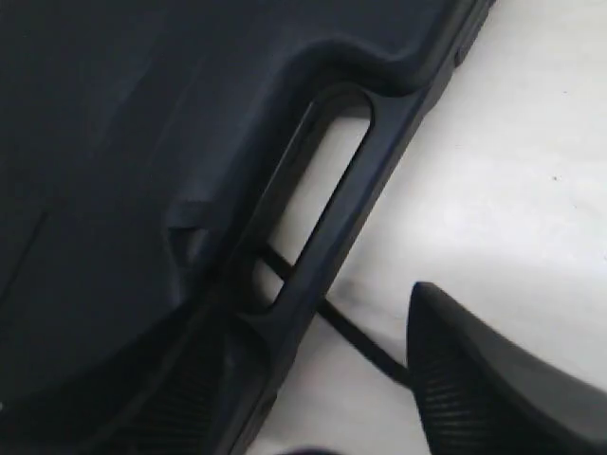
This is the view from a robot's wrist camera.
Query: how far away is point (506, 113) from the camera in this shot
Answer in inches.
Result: About 7.7 in
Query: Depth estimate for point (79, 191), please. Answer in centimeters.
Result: About 18.5 cm
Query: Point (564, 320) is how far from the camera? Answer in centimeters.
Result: About 18.0 cm
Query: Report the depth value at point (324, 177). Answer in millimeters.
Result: About 217 mm
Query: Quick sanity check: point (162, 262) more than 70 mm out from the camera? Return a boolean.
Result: True
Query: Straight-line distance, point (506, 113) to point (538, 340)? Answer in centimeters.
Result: About 9.2 cm
